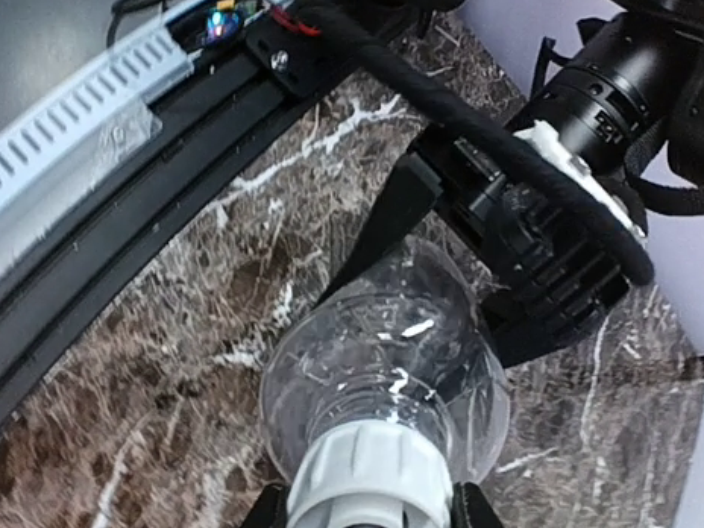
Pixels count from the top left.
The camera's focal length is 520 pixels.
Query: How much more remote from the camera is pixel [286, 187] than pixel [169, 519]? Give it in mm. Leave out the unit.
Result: 91
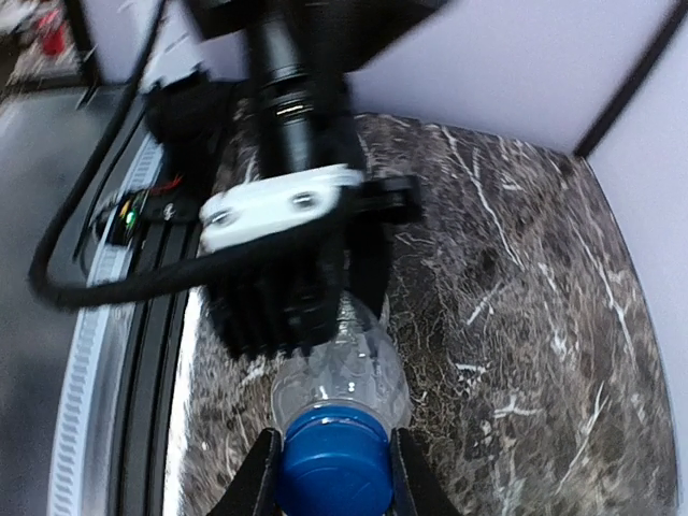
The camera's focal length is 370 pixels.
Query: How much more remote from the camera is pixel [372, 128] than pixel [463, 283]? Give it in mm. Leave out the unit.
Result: 123
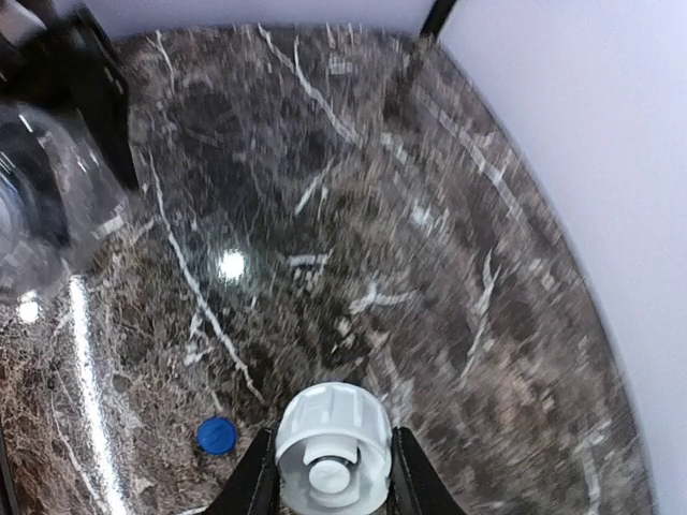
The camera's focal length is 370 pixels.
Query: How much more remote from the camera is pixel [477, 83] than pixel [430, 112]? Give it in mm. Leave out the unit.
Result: 99
